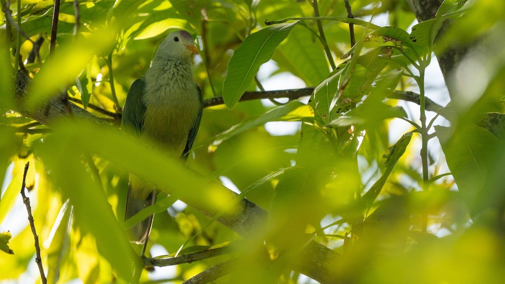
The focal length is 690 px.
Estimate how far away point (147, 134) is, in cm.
81.4
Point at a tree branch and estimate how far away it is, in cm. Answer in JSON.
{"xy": [187, 257], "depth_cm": 56.3}
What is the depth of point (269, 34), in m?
0.514
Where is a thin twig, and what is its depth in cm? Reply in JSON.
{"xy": [206, 48], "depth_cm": 78.3}
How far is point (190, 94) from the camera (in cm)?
80.2
